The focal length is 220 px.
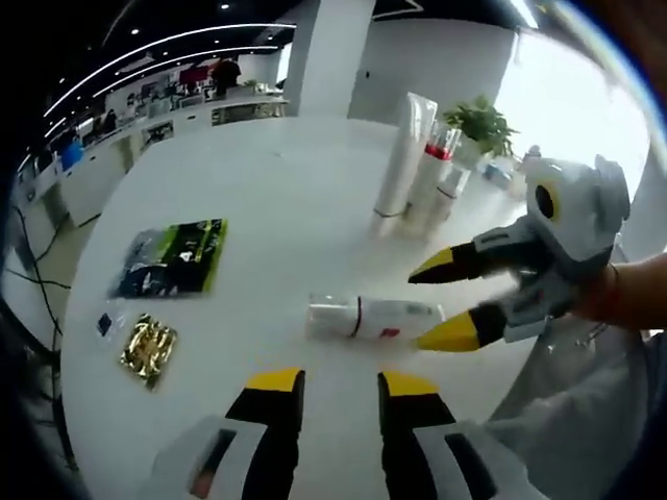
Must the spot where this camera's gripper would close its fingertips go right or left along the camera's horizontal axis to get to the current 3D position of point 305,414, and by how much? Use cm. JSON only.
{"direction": "left", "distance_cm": 2.5}

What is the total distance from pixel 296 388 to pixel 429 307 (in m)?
0.143

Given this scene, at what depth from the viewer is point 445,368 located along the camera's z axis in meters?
0.178

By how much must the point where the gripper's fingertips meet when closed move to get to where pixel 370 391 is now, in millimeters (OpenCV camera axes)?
(25, 47, 33)

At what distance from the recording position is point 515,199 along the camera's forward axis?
2.152 ft

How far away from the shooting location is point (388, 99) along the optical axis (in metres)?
2.220

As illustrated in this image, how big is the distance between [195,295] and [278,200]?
0.191 meters

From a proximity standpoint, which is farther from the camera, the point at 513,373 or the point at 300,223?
the point at 300,223

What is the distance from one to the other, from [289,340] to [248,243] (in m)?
0.131

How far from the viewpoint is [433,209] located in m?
0.269

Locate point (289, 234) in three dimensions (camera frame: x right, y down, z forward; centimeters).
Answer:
(-6.6, -4.3, 26.4)

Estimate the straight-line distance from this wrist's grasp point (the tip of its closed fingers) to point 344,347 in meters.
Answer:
0.059

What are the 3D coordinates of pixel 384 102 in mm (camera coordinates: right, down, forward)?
(551, -2254, 2292)

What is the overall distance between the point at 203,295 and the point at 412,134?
268 mm

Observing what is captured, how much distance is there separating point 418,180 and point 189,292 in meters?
0.303

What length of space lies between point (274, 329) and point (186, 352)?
0.284ft

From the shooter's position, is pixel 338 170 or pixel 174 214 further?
pixel 338 170

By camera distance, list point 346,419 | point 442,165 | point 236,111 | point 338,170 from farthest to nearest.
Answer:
point 236,111 → point 338,170 → point 442,165 → point 346,419

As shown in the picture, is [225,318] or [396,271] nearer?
[225,318]

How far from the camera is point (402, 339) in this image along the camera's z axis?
19.3cm

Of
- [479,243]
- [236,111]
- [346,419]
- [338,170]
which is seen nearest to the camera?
[346,419]

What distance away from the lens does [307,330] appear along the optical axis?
186 mm

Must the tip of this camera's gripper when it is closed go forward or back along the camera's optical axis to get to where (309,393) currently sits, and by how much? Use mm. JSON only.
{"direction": "forward", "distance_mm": 25}

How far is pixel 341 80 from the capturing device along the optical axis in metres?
1.870

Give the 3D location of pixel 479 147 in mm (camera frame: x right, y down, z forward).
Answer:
(614, -551, 733)

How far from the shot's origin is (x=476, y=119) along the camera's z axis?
668mm

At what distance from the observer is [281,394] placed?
0.076 m
